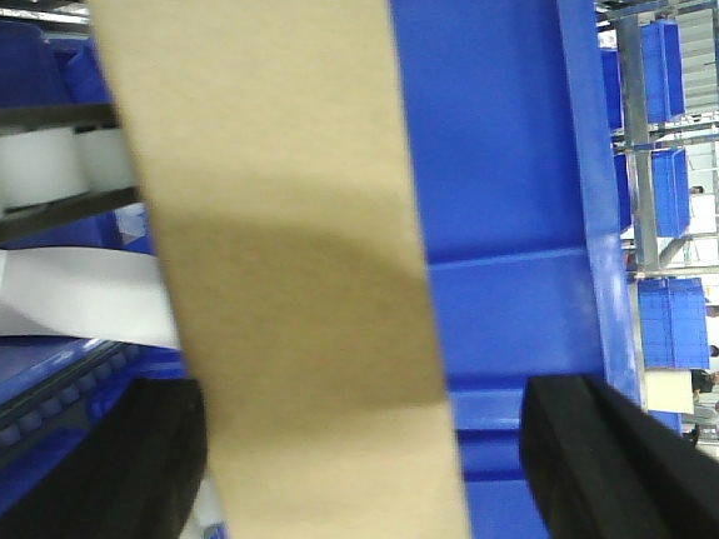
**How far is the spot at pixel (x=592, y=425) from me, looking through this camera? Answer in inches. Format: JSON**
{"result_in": 3.6}

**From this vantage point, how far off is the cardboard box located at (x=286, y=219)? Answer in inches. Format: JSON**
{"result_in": 4.3}

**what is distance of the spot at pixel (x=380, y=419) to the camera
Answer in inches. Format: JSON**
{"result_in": 4.7}

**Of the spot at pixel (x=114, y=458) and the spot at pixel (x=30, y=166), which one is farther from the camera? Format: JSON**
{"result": "spot at pixel (x=30, y=166)"}

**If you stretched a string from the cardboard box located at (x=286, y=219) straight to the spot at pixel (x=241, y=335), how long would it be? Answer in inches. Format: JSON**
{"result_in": 0.9}

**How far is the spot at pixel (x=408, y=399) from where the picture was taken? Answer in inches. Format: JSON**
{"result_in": 4.7}

